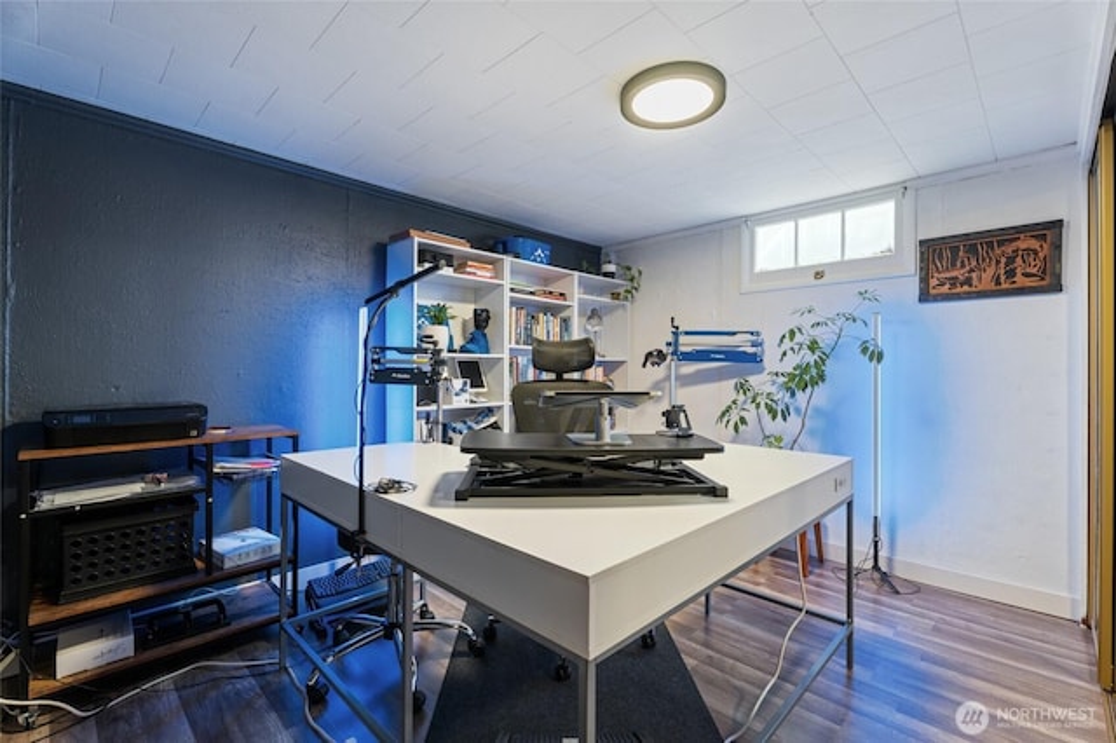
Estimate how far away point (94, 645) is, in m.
1.92
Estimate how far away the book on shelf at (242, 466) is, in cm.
240.1
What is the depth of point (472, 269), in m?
3.41
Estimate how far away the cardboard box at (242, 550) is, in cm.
236.1
